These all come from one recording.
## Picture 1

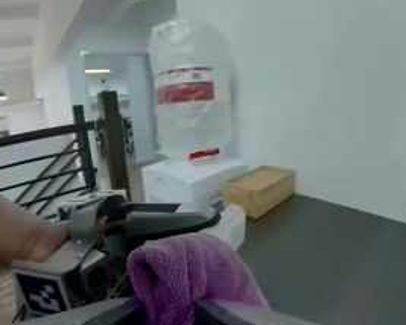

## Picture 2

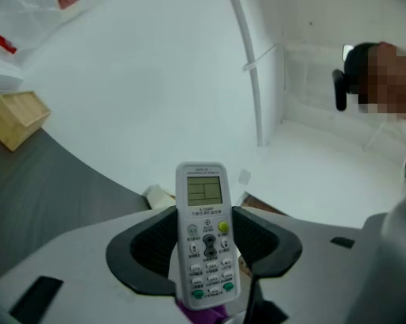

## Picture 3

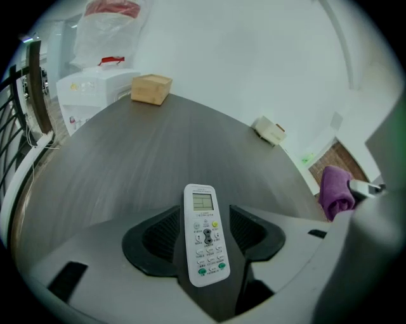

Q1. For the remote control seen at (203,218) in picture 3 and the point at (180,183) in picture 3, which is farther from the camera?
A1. The point at (180,183) in picture 3

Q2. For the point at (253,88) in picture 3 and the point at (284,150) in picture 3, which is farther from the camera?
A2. The point at (284,150) in picture 3

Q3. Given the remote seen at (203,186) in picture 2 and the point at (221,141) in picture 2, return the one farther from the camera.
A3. The point at (221,141) in picture 2

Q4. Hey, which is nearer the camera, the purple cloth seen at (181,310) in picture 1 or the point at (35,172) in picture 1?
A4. The purple cloth seen at (181,310) in picture 1

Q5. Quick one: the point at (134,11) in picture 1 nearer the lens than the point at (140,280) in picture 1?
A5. No

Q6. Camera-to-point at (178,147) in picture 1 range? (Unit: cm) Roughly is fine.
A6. Around 73 centimeters

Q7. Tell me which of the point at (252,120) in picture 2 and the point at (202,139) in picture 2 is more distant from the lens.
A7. The point at (252,120) in picture 2

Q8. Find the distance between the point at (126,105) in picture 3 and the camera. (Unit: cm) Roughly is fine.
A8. Around 23 centimeters

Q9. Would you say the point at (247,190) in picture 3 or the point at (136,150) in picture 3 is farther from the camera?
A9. The point at (247,190) in picture 3

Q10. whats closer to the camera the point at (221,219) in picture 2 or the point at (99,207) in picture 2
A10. The point at (221,219) in picture 2

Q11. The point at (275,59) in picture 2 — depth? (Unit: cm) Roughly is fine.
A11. Around 106 centimeters

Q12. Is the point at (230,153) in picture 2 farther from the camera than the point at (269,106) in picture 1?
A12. Yes

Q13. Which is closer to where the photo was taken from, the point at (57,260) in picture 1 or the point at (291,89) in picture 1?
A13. The point at (57,260) in picture 1

